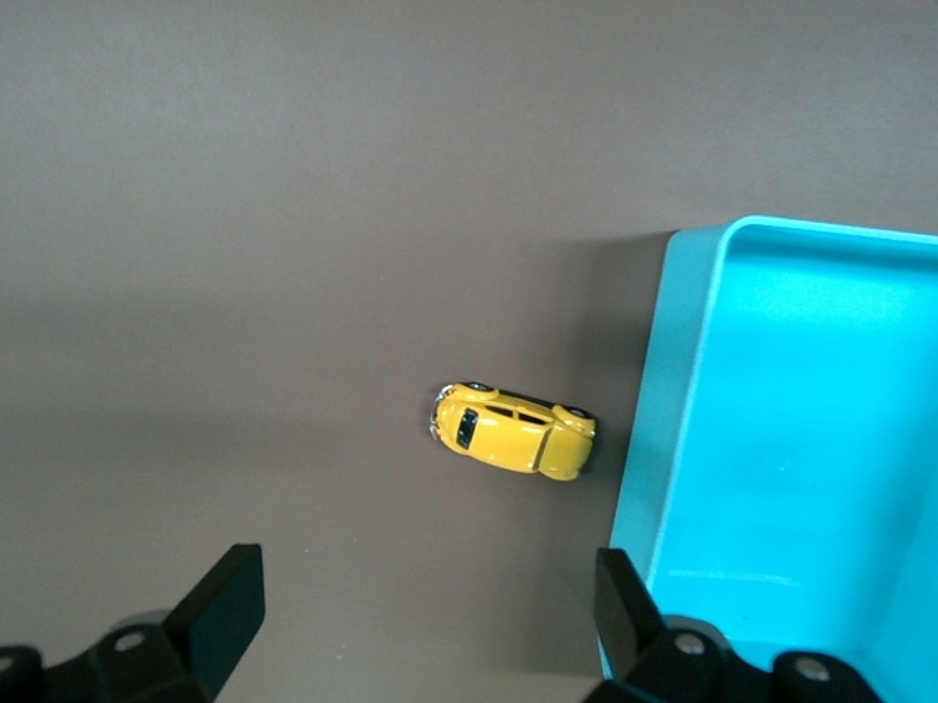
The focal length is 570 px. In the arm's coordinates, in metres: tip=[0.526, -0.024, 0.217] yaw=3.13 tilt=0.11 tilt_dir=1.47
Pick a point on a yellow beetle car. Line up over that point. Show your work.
Yellow beetle car: at (509, 431)
Where the gripper would land: (455, 369)
Offset right in the image ≈ 0.033 m
Offset up in the image ≈ -0.033 m
Image right, in the arm's axes = (cos(yaw), sin(yaw)) = (cos(3.13), sin(3.13)) = (-1.000, 0.012)
Image up, in the arm's axes = (-sin(yaw), cos(yaw)) = (-0.012, -1.000)
Move = offset right · image right + offset up · image up = 0.033 · (-1.000, 0.012) + (-0.033) · (-0.012, -1.000) = (-0.033, 0.033) m
Goal = tip + move = (0.526, -0.024) + (-0.033, 0.033) = (0.493, 0.009) m
Length of the move = √((-0.033)² + 0.033²) = 0.047 m
Lined up before moving (within 0.02 m)? 0.047 ≥ 0.02, so no
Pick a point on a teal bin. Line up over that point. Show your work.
Teal bin: at (777, 516)
Where the gripper would land: (455, 369)
Offset right in the image ≈ 0.230 m
Offset up in the image ≈ -0.115 m
Image right, in the arm's axes = (cos(yaw), sin(yaw)) = (cos(3.13), sin(3.13)) = (-1.000, 0.012)
Image up, in the arm's axes = (-sin(yaw), cos(yaw)) = (-0.012, -1.000)
Move = offset right · image right + offset up · image up = 0.230 · (-1.000, 0.012) + (-0.115) · (-0.012, -1.000) = (-0.229, 0.118) m
Goal = tip + move = (0.526, -0.024) + (-0.229, 0.118) = (0.297, 0.094) m
Length of the move = √((-0.229)² + 0.118²) = 0.258 m
Lined up before moving (within 0.02 m)? 0.258 ≥ 0.02, so no
